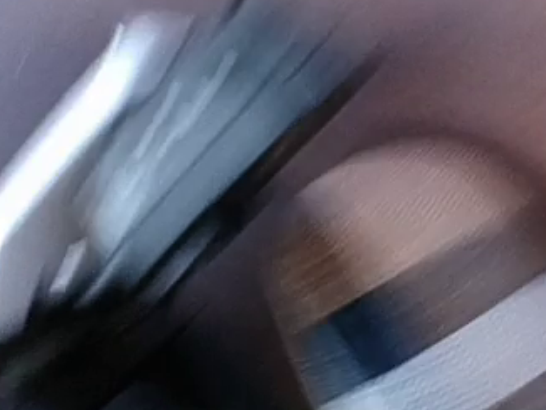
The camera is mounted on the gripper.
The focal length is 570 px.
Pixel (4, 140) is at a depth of 0.318m.
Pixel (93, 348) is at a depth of 0.099m.
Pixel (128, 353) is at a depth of 0.101m.
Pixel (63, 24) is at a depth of 0.310m.
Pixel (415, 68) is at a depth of 0.173m.
